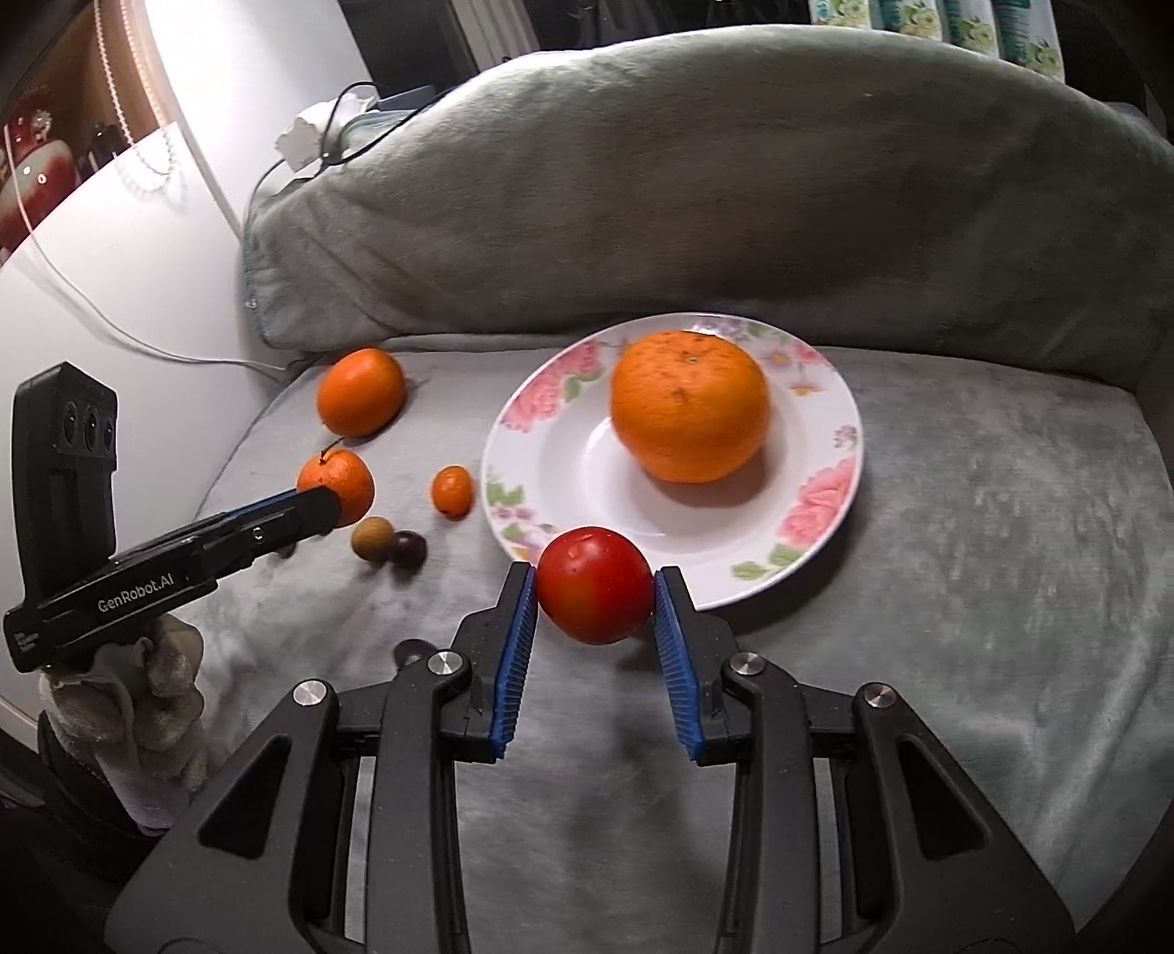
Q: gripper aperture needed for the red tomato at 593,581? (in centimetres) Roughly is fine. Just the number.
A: 3
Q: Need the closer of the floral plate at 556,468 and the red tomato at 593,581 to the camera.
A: red tomato
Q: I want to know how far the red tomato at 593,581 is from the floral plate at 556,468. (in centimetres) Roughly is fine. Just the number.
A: 13
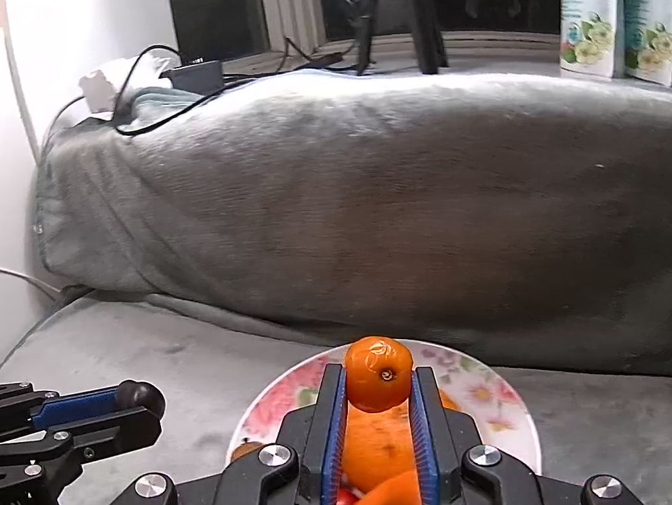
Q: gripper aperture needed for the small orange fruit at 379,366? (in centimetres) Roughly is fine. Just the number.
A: 2
